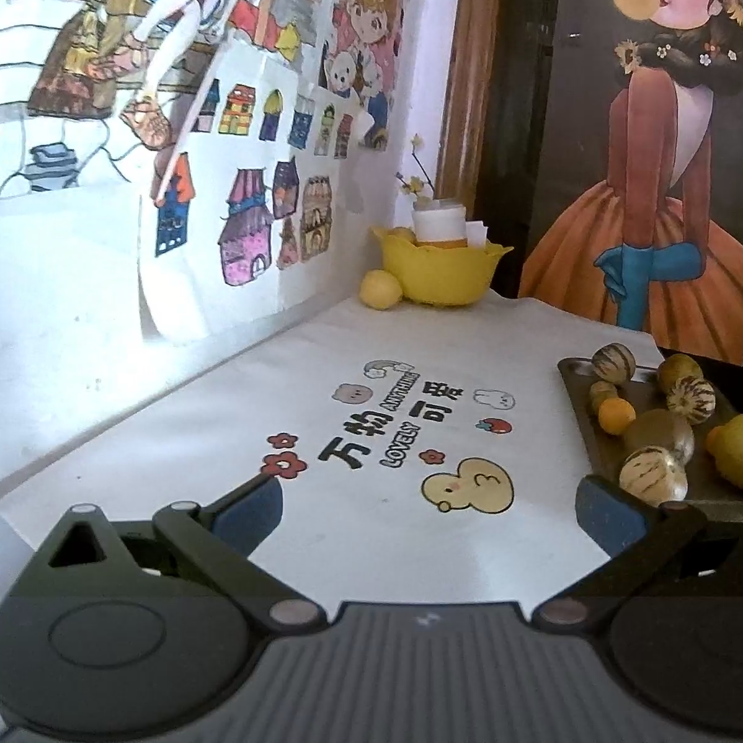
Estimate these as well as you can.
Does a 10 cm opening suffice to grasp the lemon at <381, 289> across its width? yep
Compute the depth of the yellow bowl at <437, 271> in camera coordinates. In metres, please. 0.644 m
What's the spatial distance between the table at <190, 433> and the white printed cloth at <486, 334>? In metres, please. 0.407 m
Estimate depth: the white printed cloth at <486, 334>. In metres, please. 0.608 m
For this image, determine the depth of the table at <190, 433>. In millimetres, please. 300 mm
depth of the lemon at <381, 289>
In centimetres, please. 63.5 cm
